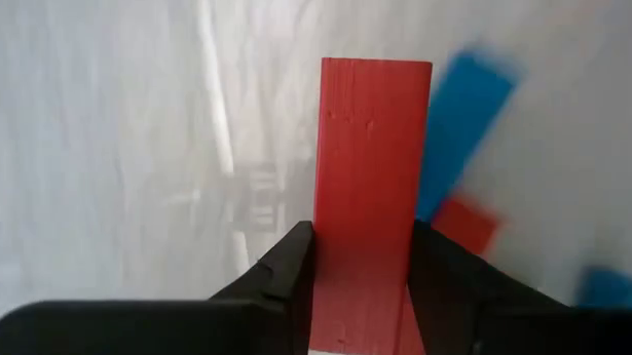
- In this image, is the spot at (269, 106) over 21 cm away from the camera? (Y/N)
- N
- In this image, is the spot at (309, 75) over 8 cm away from the camera? (Y/N)
- Y
- In this image, is the spot at (246, 200) over 9.3 cm away from the camera? (Y/N)
- Y
- In this image, is the spot at (227, 225) over 9 cm away from the camera? (Y/N)
- Y
- In this image, is the spot at (244, 230) over 8 cm away from the camera? (Y/N)
- Y
- In this image, is the spot at (411, 266) over 7 cm away from the camera? (Y/N)
- Y
